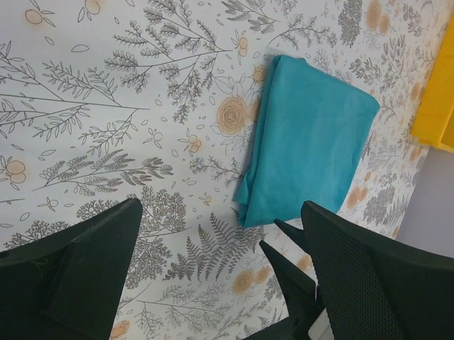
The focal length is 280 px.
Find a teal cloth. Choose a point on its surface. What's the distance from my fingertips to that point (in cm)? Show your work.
Where the fingertips would meet: at (218, 206), depth ≈ 14.9 cm
Teal cloth: at (316, 118), depth ≈ 34.8 cm
Ahead = object depth - fingertip depth = 34.8 - 14.9 = 19.9 cm
Right of the fingertips ≈ 12.0 cm
Down from the fingertips ≈ -8.6 cm
Distance = √(ahead² + right² + down²) = √(19.9² + 12.0² + (-8.6)²) = 24.8 cm
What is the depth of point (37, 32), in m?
0.173
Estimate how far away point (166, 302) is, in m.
0.312
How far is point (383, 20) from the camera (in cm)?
41.8
